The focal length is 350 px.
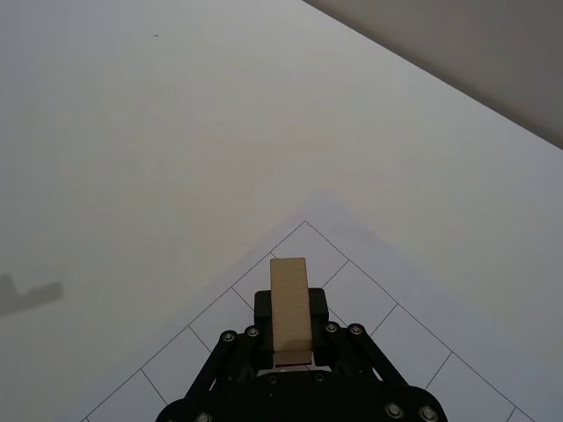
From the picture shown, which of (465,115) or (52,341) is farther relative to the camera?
(465,115)

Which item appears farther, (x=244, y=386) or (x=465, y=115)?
(x=465, y=115)

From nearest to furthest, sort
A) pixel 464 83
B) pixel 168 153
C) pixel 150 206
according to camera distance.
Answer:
1. pixel 150 206
2. pixel 168 153
3. pixel 464 83

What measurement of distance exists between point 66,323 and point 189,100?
18.1 cm

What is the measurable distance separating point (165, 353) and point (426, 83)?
27.9 centimetres

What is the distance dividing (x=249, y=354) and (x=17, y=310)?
0.153m

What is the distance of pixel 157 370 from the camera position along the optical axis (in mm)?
187

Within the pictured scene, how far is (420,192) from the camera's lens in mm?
241

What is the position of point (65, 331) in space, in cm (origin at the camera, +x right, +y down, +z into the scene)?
(-12.1, 6.9, 19.5)

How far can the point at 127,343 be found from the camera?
19.3 centimetres

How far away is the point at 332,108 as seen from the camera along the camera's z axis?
0.903 feet

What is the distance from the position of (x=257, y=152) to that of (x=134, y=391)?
0.169 metres

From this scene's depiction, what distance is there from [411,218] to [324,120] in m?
0.100

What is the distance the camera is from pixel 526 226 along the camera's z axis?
0.229 m

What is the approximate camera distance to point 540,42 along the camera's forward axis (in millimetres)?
232

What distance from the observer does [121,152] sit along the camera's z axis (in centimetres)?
25.5

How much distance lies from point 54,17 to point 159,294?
30.0 centimetres

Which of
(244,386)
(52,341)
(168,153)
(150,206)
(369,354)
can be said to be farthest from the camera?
(168,153)

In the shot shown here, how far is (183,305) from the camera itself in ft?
0.669

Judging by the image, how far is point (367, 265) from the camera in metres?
0.218

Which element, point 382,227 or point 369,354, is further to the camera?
point 382,227

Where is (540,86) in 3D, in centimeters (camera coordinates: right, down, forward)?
(19.0, -9.1, 24.9)

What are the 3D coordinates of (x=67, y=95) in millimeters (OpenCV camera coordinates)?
(-173, -95, 281)
